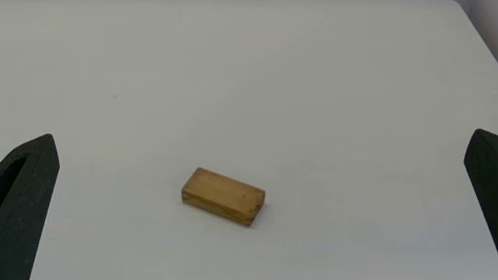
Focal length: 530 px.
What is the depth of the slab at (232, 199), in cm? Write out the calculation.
True span ≈ 6.7 cm
Endpoints: (186, 182), (260, 210)
Apparent span = √((260 − 186)² + (210 − 182)²) = 79 px
Distance = focal length × true span / apparent span = 530 × 6.7 / 79 = 44.9 cm
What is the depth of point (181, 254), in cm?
40.9
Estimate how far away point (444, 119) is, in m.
0.538
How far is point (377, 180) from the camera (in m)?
0.470
